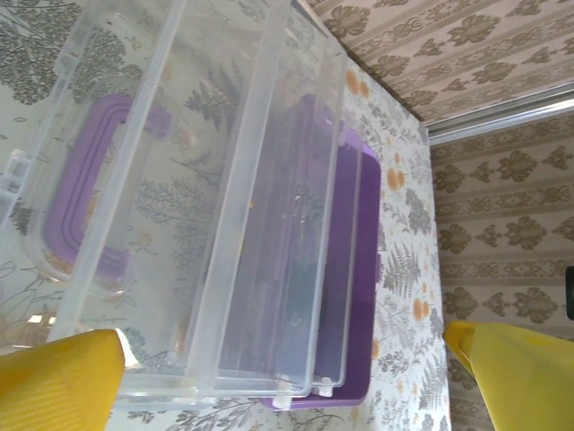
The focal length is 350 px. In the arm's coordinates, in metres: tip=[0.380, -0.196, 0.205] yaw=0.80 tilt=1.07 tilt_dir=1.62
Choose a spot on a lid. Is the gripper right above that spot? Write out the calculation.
Lid: pixel (166, 197)
Spot straight below the gripper: (58, 324)
Gap right in the image: about 0.063 m
Gap up in the image: about 0.093 m
Image right, in the arm's axes = (cos(yaw), sin(yaw)) = (cos(0.80), sin(0.80)) = (0.697, 0.717)
Image up, in the arm's axes = (-sin(yaw), cos(yaw)) = (-0.717, 0.697)
Move = gap right * image right + gap up * image up = 0.063 * (0.697, 0.717) + 0.093 * (-0.717, 0.697) = (-0.023, 0.110) m
New position = tip + move = (0.380, -0.196) + (-0.023, 0.110) = (0.357, -0.086) m
Distance to move = sqrt((-0.023)^2 + 0.110^2) = 0.112 m
Lined up (within 0.02 m)? 0.112 >= 0.02, so no
